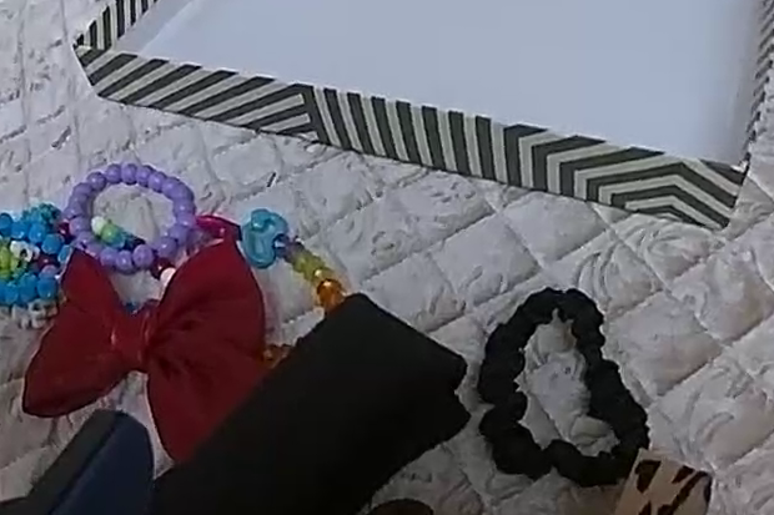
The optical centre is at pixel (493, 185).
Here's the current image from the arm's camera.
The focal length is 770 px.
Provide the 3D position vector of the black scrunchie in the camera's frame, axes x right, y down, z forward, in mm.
(28, 79, 224)
